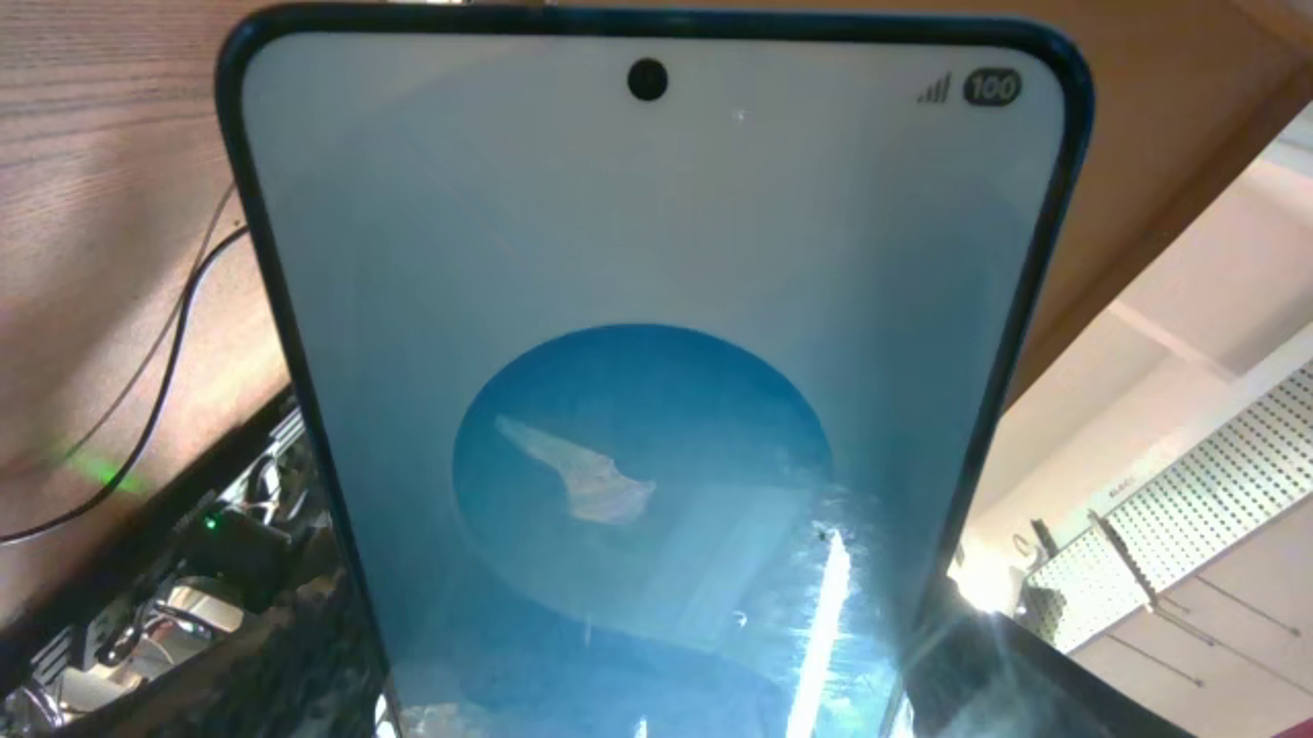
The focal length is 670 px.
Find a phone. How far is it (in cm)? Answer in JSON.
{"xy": [653, 234], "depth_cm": 6.5}
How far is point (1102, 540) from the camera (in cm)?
236.5
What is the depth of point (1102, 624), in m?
2.206
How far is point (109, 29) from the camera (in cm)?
24.5
